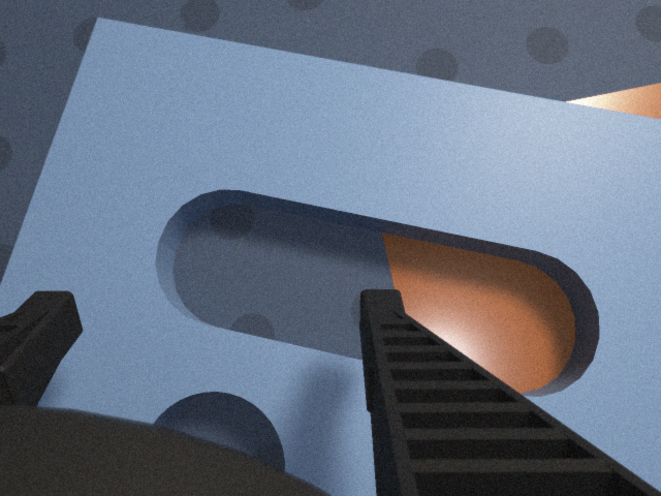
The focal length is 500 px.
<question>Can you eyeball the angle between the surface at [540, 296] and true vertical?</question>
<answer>around 90°</answer>
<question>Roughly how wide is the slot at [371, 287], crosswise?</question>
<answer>around 1.5 in</answer>
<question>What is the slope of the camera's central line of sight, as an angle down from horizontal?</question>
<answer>around 77°</answer>
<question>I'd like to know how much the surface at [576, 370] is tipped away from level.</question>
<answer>around 90°</answer>
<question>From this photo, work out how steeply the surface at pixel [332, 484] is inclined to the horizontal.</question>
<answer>around 0°</answer>
